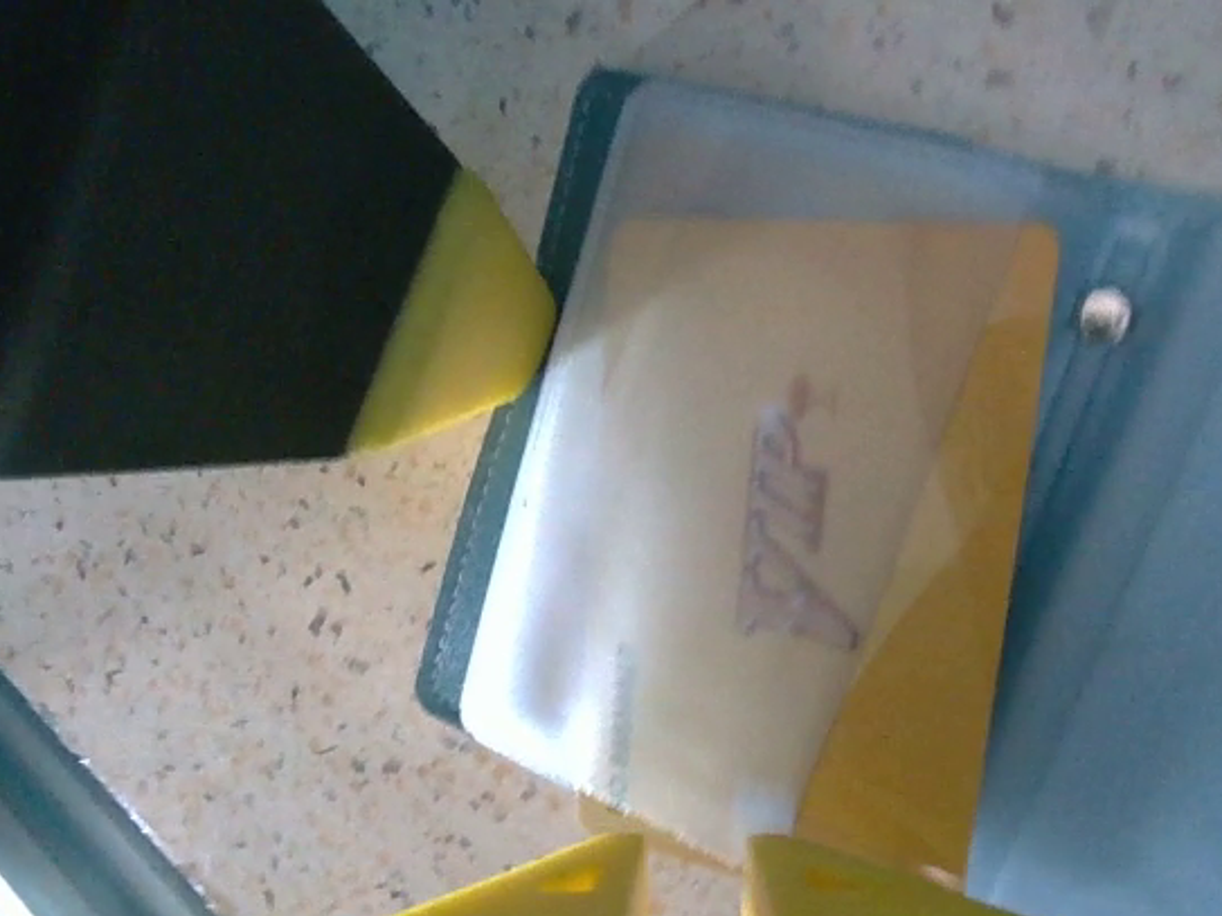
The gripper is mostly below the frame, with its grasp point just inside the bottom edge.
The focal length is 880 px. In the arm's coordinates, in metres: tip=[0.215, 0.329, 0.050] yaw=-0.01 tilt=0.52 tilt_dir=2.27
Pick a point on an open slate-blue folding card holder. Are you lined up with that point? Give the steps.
Open slate-blue folding card holder: at (1220, 566)
Spot straight below the gripper: (764, 792)
Offset right in the picture ≈ 0.055 m
Offset up in the picture ≈ 0.032 m
Picture right, in the arm's axes = (cos(yaw), sin(yaw)) = (cos(-0.01), sin(-0.01)) = (1.000, -0.010)
Picture up, in the arm's axes = (-sin(yaw), cos(yaw)) = (0.010, 1.000)
Move = offset right · picture right + offset up · picture up = 0.055 · (1.000, -0.010) + 0.032 · (0.010, 1.000) = (0.055, 0.031) m
Target = tip + move = (0.215, 0.329) + (0.055, 0.031) = (0.270, 0.360) m
Length of the move = √(0.055² + 0.031²) = 0.063 m
Lined up (within 0.02 m)? 0.063 ≥ 0.02, so no
